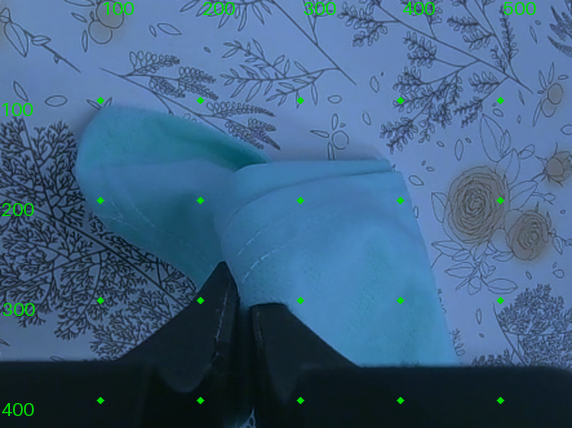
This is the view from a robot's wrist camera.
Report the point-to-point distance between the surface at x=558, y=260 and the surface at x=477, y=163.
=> 8.2 cm
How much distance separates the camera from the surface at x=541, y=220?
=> 27.9 cm
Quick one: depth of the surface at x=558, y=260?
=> 28.9 cm
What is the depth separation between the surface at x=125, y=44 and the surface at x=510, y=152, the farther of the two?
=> 8.0 cm
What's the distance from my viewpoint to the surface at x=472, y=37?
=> 24.3 cm
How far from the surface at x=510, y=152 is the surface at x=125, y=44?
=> 19.2 cm
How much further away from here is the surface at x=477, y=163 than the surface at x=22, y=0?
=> 8.9 cm
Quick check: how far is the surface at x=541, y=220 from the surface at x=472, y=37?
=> 10.5 cm
